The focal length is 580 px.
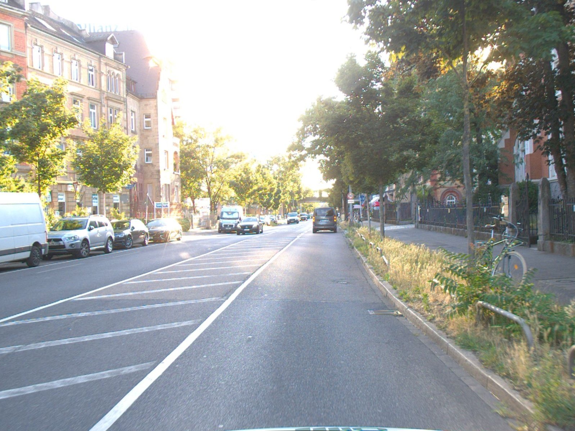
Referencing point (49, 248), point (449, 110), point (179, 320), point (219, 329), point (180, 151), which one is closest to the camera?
point (219, 329)

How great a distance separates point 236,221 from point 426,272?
1784 inches

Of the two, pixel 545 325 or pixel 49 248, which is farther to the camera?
pixel 49 248

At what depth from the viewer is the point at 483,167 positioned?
39368 millimetres

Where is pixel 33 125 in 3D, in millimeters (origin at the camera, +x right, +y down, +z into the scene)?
(-9096, -3058, 21153)

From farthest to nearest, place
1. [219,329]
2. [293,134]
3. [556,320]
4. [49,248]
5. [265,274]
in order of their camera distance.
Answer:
[293,134]
[49,248]
[265,274]
[219,329]
[556,320]

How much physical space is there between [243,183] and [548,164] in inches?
2152

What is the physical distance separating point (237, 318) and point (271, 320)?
0.55 m

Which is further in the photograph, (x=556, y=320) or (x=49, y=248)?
(x=49, y=248)

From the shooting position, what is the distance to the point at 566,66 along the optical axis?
14.1 meters

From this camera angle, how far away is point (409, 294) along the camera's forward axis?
32.4ft

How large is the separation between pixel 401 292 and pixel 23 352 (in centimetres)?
637

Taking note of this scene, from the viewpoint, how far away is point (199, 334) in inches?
298

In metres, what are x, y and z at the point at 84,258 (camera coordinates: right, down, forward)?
(-8.16, 1.63, 23.72)

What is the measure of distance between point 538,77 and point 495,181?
89.9ft

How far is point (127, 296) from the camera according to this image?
1118 centimetres

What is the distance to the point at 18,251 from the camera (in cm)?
1903

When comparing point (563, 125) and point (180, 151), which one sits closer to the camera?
point (563, 125)

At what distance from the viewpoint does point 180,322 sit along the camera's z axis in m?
8.44

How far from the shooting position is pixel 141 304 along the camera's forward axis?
398 inches

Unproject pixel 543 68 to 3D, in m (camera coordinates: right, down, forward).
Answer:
(5.93, -3.25, 13.20)

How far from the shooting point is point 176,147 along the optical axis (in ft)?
228

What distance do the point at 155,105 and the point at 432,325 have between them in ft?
193
